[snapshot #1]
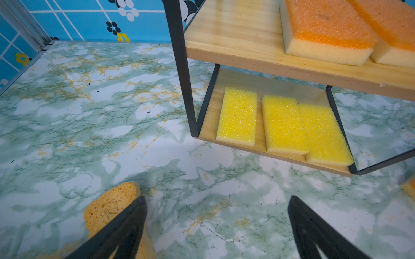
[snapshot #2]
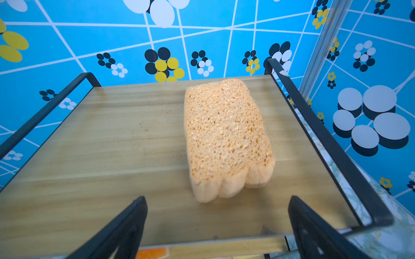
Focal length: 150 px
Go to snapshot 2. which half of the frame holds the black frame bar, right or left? right
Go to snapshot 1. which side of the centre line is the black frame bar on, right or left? right
